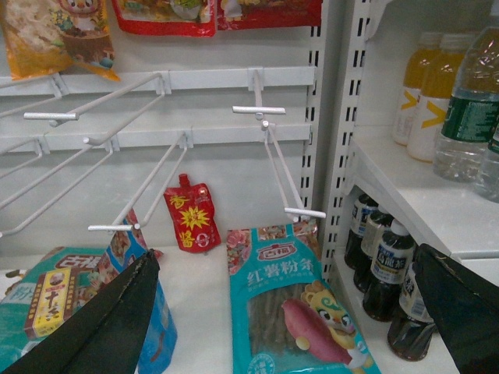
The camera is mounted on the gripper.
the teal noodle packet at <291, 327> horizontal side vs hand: right
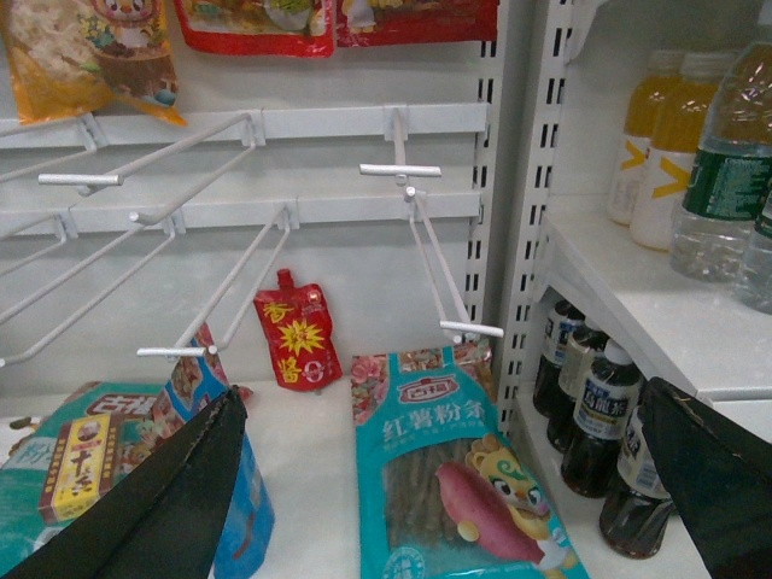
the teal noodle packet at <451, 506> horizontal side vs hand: right
